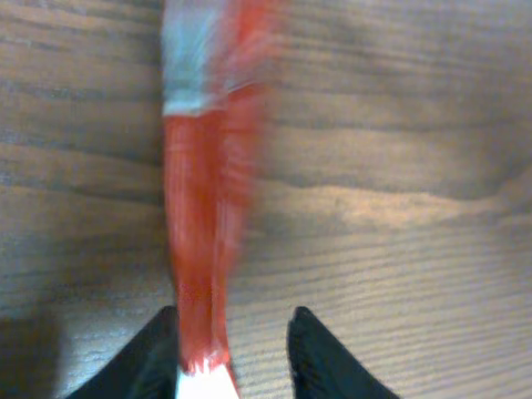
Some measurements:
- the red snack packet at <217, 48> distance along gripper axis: 8.0 centimeters
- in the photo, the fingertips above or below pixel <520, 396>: above
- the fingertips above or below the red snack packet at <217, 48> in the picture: below
